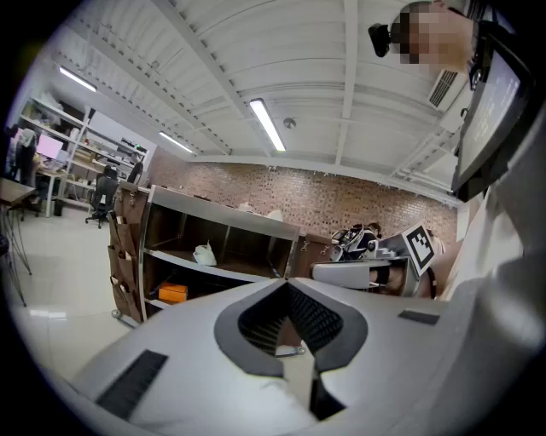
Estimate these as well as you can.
[request] From where this photo was taken, how far away is the spot at (232, 110)? (Unit: feet) Answer in a sentence.
[reply] Looking through the camera, the spot at (232, 110) is about 6.2 feet away.
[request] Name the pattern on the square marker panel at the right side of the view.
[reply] Black and white blocks
[request] What's the depth to the spot at (237, 130)? (Unit: feet) Answer in a sentence.
[reply] From the viewpoint of this photo, the spot at (237, 130) is 8.3 feet away.
[request] Quick one: depth of the orange box at (172, 292)? (Unit: feet) Answer in a sentence.
[reply] From the lens, the orange box at (172, 292) is about 1.8 feet away.
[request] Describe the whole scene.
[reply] A wide fisheye view shows a bright indoor workspace with a white ceiling, strip lights and a pale, shiny floor. A brown shelving unit holding a few items stands in front of the gripper, with a brick-patterned wall behind it. More shelves, a desk area and an office chair are at the far left, and a person with a blurred face is at the top right.
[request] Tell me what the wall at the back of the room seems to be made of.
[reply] It seems to be made of brick.
